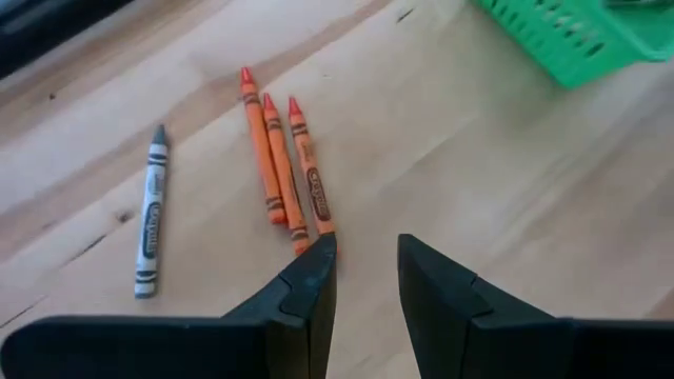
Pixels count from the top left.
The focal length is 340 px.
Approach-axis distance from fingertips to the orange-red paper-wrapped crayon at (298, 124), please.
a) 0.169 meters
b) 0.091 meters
b
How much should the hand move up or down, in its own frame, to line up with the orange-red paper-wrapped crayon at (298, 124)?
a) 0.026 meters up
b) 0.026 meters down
a
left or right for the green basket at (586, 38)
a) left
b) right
b
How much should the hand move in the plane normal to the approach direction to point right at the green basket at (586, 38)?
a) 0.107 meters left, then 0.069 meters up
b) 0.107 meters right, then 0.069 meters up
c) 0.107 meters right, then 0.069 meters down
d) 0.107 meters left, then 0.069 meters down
b
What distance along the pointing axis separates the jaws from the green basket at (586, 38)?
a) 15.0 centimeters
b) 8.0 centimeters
b
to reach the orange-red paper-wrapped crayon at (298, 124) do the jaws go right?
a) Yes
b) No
b
